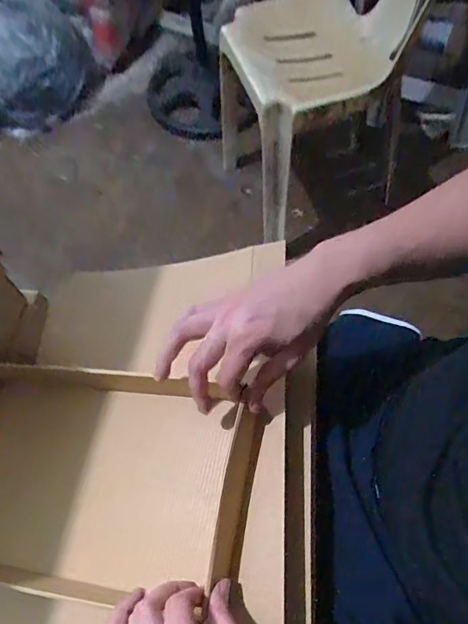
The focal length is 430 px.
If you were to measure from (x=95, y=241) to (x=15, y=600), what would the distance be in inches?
50.39

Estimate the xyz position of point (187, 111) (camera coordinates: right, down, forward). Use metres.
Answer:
(-0.122, -0.577, 1.592)

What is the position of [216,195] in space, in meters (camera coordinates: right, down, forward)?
(-0.034, -0.312, 1.457)

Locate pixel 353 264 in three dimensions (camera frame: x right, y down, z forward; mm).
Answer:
(106, -32, 379)

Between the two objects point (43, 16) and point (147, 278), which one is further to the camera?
point (43, 16)

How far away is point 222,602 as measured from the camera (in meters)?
0.30

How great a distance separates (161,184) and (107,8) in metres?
0.50

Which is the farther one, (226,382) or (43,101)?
(43,101)

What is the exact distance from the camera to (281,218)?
1.27 m

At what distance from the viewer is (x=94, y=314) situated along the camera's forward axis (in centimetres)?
59.2

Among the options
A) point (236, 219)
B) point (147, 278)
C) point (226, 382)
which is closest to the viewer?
point (226, 382)

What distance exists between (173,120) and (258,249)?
3.916 ft

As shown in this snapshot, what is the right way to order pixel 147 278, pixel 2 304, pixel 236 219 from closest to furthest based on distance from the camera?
pixel 147 278 → pixel 2 304 → pixel 236 219

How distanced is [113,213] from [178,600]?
1.33 meters

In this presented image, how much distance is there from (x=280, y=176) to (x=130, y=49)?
0.84 m

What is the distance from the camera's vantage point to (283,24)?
1.09 metres

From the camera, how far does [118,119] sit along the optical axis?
1.60 meters

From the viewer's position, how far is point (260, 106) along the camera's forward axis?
1017 millimetres

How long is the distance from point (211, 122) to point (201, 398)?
4.290ft

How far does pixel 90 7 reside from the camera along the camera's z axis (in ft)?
5.29

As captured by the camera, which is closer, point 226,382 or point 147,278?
point 226,382

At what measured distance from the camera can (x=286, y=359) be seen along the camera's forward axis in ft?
1.25

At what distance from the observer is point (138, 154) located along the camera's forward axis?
1.59 metres
